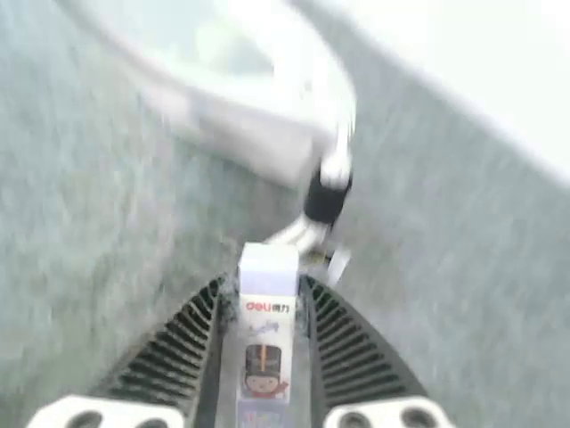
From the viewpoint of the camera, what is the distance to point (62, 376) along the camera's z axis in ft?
0.797

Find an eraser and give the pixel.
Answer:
(268, 308)

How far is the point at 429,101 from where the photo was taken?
0.452 m

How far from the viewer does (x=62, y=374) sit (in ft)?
0.797
